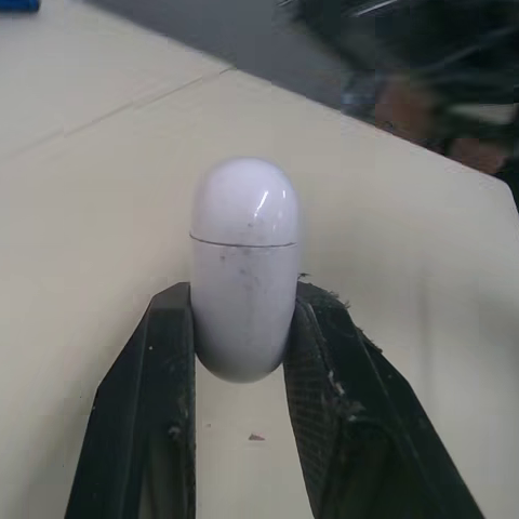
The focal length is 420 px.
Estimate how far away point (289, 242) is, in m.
0.073
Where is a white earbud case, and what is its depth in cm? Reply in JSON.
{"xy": [243, 260], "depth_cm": 7.1}
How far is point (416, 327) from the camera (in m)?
0.247
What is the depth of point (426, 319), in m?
0.255
